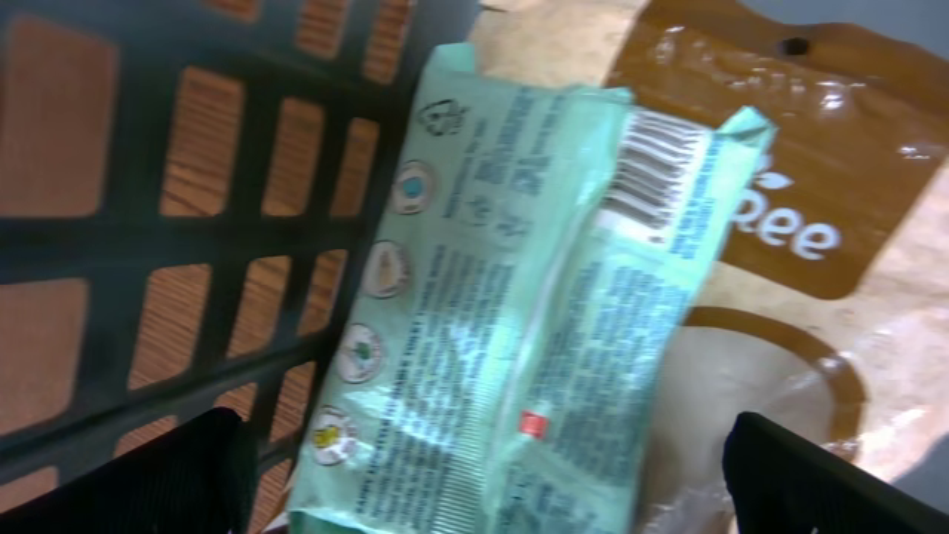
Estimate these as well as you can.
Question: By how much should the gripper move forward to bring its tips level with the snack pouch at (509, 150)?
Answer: Around 31 mm forward.

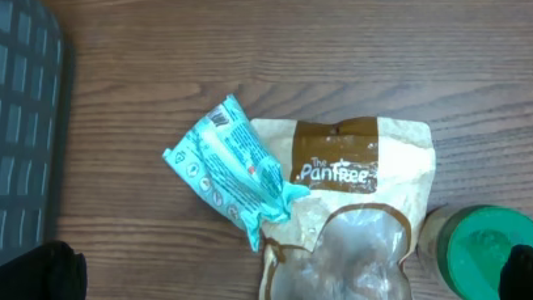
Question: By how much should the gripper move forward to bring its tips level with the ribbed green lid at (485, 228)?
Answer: Around 138 mm forward.

